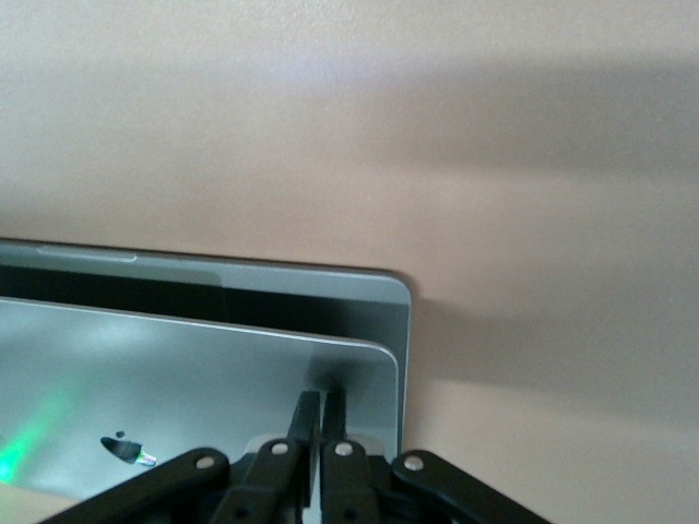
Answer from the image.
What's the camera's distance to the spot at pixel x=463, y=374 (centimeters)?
around 19.8 cm
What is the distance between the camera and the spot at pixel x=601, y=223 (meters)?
around 0.154 m
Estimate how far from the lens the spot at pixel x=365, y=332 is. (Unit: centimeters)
around 18.6 cm
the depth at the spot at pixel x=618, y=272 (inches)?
around 6.3 in
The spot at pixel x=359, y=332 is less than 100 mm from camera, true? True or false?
false
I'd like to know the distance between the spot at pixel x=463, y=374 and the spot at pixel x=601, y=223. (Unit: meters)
around 0.089 m
